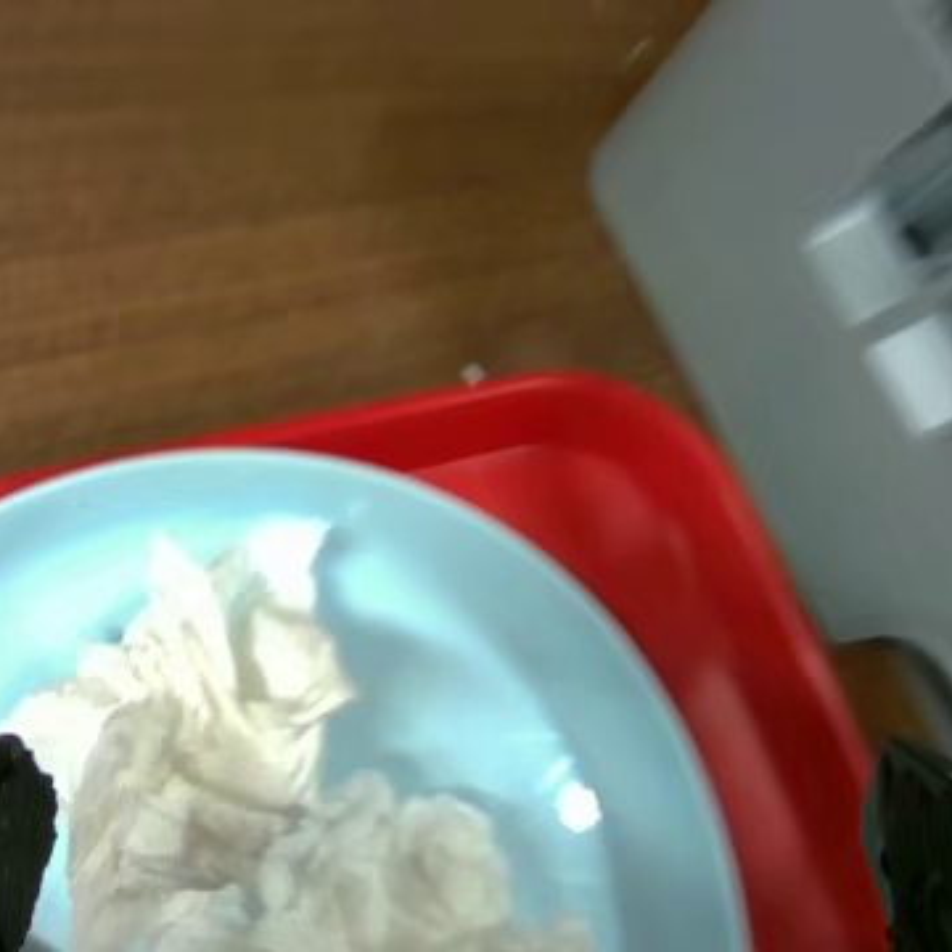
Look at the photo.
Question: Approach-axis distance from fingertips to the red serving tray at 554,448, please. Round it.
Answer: 13 centimetres

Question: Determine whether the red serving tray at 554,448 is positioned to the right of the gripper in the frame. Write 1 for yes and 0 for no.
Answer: 1

